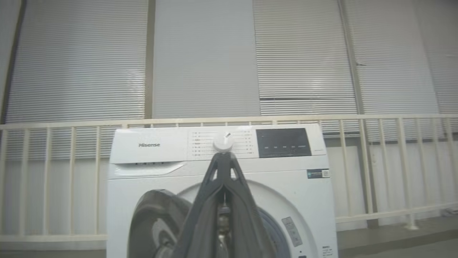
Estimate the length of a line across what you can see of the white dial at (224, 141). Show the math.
Real size ~ 4.9 cm
Edge pixels: (213, 141), (233, 141)
Size in the image = 233 - 213 = 20 px
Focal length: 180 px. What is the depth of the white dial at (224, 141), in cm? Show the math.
Distance = focal length * real size / size in the image = 180 * 4.9 / 20 = 44.1 cm
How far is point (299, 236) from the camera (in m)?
0.439
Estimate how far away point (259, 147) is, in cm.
45.4
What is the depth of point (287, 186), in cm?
44.0
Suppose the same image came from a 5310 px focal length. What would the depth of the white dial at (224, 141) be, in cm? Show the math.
Distance = focal length * real size / size in the image = 5310 * 4.9 / 20 = 1301.0 cm
